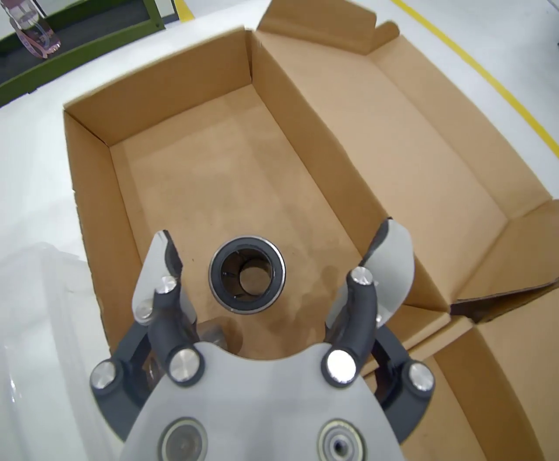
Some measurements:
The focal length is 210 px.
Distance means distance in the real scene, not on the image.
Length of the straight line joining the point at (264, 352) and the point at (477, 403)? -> As the crow flies, the point at (264, 352) to the point at (477, 403) is 17.3 centimeters.
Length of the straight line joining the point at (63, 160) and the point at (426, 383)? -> As the crow flies, the point at (63, 160) to the point at (426, 383) is 39.7 centimeters.
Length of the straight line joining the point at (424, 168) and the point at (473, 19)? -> As the crow flies, the point at (424, 168) to the point at (473, 19) is 194.5 centimeters.
